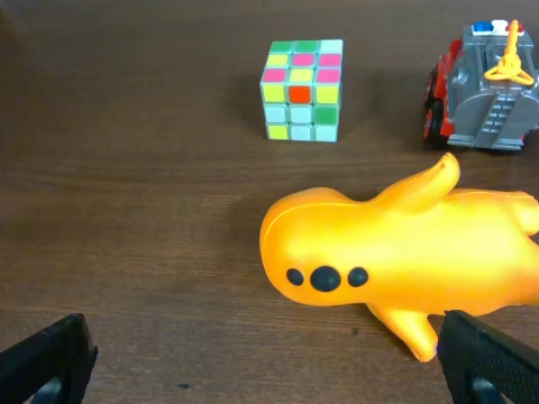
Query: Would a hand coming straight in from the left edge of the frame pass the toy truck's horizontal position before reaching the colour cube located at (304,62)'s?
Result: no
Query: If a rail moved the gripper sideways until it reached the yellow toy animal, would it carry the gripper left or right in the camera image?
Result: right
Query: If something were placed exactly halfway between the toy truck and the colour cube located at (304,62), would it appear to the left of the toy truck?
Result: yes
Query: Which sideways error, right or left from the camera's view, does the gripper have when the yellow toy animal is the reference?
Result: left
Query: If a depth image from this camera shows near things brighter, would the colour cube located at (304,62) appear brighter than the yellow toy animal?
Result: no
